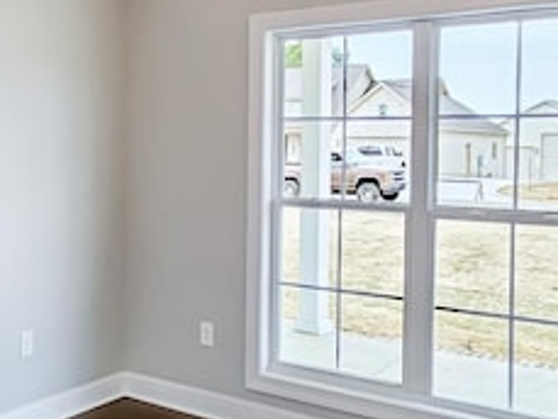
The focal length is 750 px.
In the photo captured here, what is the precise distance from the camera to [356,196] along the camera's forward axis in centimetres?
363

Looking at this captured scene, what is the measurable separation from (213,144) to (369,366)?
133cm

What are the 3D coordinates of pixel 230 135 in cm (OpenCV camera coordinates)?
(-26, -38, 381)

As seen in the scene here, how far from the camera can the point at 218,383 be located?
3.93 meters

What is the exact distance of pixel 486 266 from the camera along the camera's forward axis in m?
3.33

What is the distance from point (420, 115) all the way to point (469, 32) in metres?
0.40

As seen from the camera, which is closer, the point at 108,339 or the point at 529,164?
the point at 529,164

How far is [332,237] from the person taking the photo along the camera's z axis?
371 cm

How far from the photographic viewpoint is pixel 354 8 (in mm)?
3408

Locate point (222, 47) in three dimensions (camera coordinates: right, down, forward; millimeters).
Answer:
(-295, -834, 3788)

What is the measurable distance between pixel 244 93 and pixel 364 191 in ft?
2.51

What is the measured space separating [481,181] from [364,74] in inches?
28.3

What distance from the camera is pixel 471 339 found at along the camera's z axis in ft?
11.0

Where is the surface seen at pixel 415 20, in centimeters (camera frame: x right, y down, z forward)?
(59, -83, 334)

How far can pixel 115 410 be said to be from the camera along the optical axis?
3.96m

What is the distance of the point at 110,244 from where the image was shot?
4.09m

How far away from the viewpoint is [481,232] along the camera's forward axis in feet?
10.9

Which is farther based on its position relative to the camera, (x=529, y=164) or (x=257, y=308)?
(x=257, y=308)

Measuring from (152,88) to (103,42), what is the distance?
0.36 metres

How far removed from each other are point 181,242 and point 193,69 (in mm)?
925

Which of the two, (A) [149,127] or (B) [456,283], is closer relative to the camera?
(B) [456,283]
